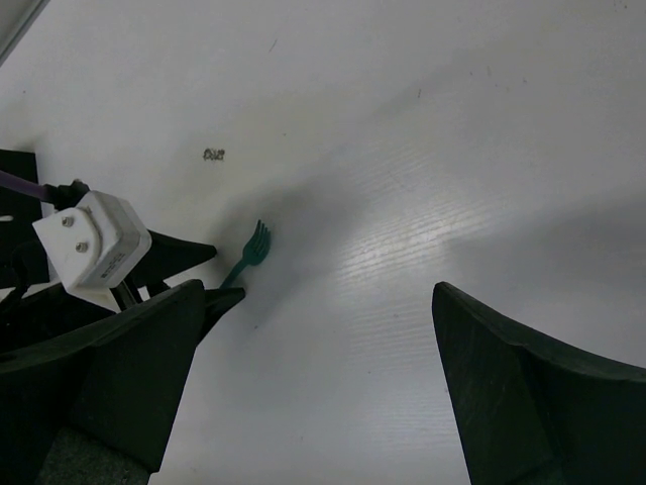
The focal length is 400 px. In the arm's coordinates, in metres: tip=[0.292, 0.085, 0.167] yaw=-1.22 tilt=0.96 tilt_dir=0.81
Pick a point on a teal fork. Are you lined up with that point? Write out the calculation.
Teal fork: at (256, 250)
Spot straight below the gripper: (441, 259)
Error right in the picture: about -0.165 m
Error up in the picture: about 0.001 m
Picture right, in the arm's axes = (cos(yaw), sin(yaw)) = (cos(-1.22), sin(-1.22)) = (0.344, -0.939)
Picture up, in the arm's axes = (-sin(yaw), cos(yaw)) = (0.939, 0.344)
Move = error right * picture right + error up * picture up = -0.165 * (0.344, -0.939) + 0.001 * (0.939, 0.344) = (-0.056, 0.155) m
Goal = tip + move = (0.292, 0.085) + (-0.056, 0.155) = (0.236, 0.240) m
Distance to move = sqrt((-0.056)^2 + 0.155^2) = 0.165 m
Lined up (within 0.02 m)? 0.165 >= 0.02, so no
